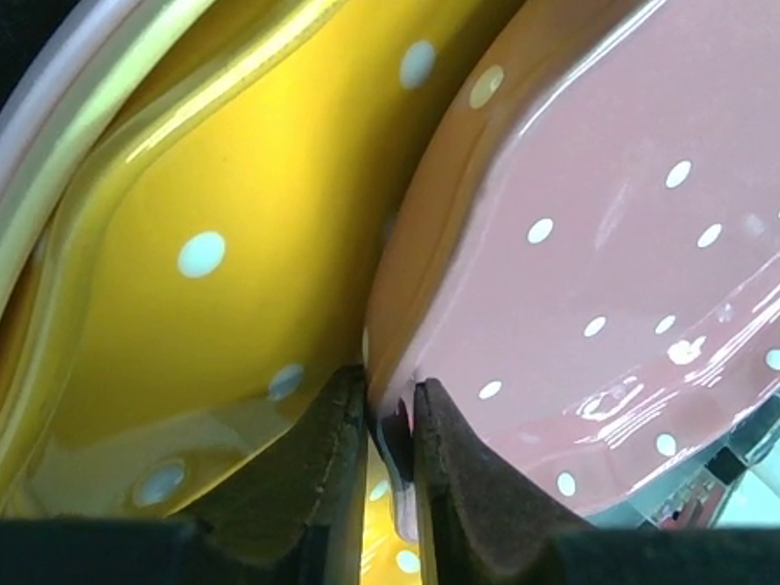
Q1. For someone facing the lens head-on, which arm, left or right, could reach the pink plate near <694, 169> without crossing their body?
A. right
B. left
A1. B. left

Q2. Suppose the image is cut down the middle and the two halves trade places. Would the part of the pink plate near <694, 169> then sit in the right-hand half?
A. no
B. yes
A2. A. no

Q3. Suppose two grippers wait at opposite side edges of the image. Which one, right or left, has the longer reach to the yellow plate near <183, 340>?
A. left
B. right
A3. B. right

